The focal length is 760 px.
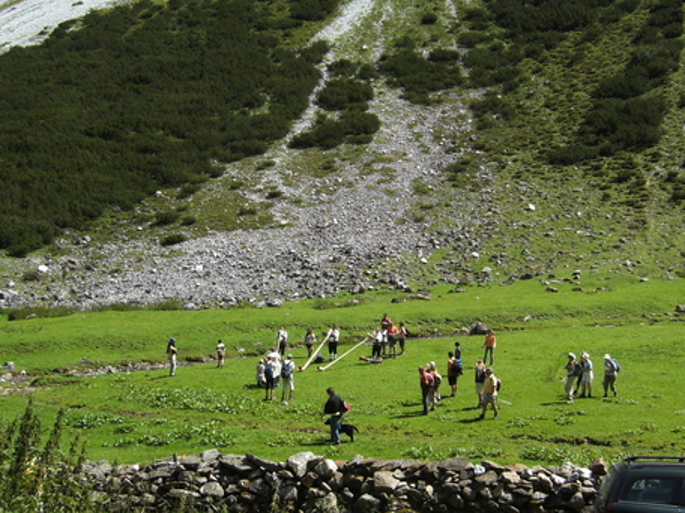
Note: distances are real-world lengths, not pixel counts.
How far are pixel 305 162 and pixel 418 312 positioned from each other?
35.6m

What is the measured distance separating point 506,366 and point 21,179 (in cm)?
5478

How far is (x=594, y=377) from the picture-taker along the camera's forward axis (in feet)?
106

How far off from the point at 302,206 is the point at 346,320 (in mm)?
24997

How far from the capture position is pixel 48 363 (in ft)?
126

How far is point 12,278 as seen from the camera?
5607 centimetres

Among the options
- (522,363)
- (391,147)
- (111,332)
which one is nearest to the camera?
(522,363)

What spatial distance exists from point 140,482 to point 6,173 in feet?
204

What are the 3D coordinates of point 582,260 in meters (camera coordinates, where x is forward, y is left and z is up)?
(55.52, -17.52, -0.28)

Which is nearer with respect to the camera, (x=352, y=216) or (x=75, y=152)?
(x=352, y=216)

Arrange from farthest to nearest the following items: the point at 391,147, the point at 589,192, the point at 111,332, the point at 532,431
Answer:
the point at 391,147
the point at 589,192
the point at 111,332
the point at 532,431

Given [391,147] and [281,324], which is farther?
[391,147]

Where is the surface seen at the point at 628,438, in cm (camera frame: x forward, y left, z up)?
(2304, -868, -554)

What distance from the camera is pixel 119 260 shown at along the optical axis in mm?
60325

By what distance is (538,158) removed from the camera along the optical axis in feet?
245

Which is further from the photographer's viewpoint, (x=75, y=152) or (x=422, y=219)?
(x=75, y=152)

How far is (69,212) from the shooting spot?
2655 inches

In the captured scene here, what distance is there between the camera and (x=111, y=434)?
83.4ft

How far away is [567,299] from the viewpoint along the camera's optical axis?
156 feet

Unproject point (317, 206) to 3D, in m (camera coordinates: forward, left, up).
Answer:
(68.29, 2.24, 4.54)

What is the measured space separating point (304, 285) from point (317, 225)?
37.1 feet

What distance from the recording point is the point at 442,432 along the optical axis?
81.3 ft

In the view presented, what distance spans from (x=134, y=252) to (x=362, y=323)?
25.1 m
